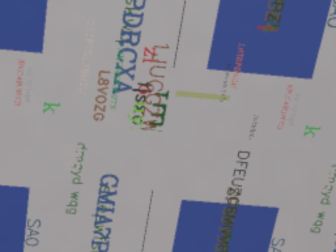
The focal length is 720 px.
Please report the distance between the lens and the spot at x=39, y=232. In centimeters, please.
25.5 cm
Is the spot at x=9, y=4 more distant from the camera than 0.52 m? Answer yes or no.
no
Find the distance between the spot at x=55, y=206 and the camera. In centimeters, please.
25.2 cm
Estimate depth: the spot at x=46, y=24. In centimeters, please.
22.7 cm
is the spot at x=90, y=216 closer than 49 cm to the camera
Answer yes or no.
yes
